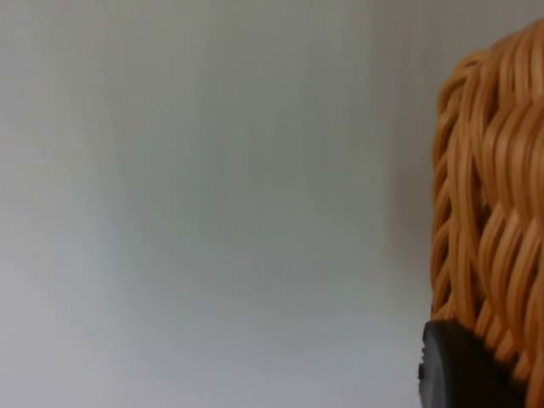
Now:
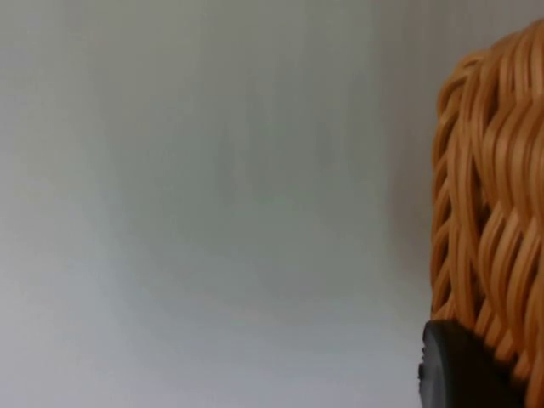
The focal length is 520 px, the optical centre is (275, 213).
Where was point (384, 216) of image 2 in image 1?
[372, 213]
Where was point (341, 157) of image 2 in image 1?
[330, 153]
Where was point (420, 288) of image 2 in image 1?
[405, 286]
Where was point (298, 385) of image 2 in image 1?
[282, 380]
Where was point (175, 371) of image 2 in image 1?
[158, 364]
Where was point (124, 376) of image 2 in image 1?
[106, 367]
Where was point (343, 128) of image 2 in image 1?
[334, 124]
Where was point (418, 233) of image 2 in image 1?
[405, 231]
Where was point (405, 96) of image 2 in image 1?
[395, 94]
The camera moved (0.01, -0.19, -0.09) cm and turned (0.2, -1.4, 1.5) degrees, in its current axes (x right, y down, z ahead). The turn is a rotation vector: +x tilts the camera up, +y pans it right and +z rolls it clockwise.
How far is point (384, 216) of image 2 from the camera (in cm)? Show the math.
In image 1: (372, 213)
Lens distortion: small
Corrected for the turn = (372, 213) rotated by (-0.2, 1.4, -1.5) degrees = (385, 212)
Parallax in y = 212 − 216 = -4 px, too small to triangulate
Depth ≈ 25.2 cm
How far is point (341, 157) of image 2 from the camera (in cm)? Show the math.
In image 1: (330, 153)
Lens distortion: small
Corrected for the turn = (330, 153) rotated by (-0.2, 1.4, -1.5) degrees = (341, 153)
Parallax in y = 153 − 157 = -4 px, too small to triangulate
Depth ≈ 23.8 cm
